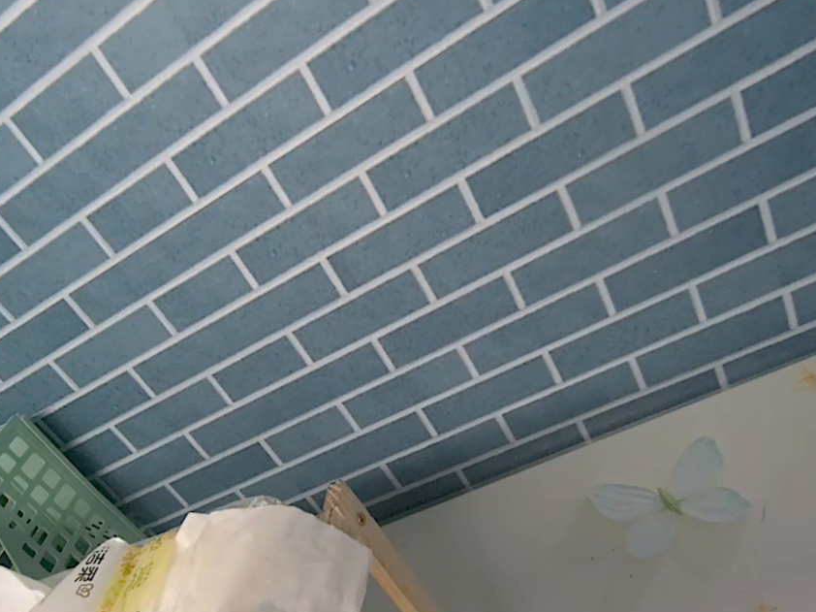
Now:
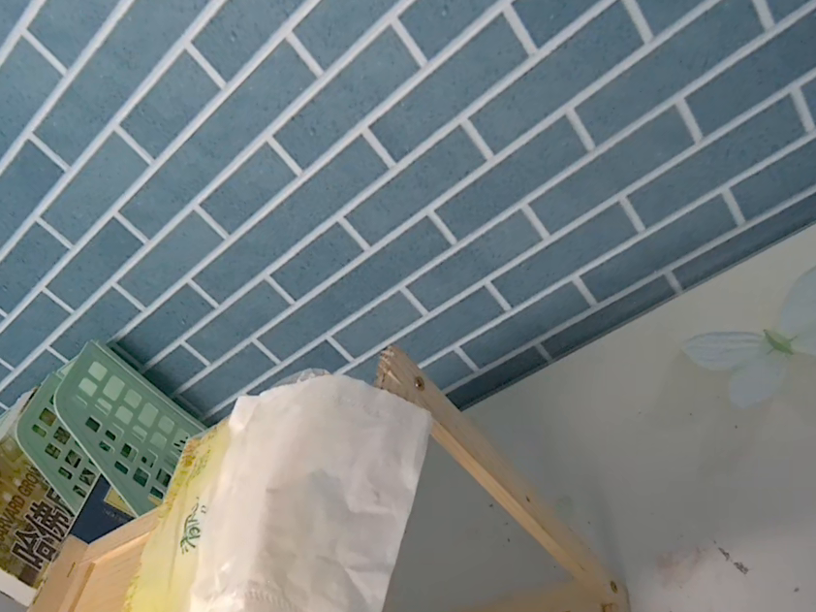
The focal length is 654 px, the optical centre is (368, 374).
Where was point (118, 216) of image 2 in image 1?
[68, 299]
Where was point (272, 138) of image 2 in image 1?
[235, 253]
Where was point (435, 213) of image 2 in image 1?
[378, 341]
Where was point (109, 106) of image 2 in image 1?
[79, 199]
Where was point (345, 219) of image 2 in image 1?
[293, 334]
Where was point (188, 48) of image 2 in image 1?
[167, 162]
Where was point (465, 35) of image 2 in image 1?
[423, 197]
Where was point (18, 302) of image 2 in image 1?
out of view
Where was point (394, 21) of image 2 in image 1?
[362, 175]
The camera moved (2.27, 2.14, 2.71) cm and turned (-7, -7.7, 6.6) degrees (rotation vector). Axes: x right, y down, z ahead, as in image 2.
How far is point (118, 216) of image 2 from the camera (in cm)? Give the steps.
In image 1: (68, 299)
Lens distortion: small, but non-square pixels can throw off triangulation
Estimated depth ~ 56.9 cm
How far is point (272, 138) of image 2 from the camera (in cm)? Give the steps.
In image 1: (235, 253)
Lens distortion: small, but non-square pixels can throw off triangulation
Estimated depth ~ 50.9 cm
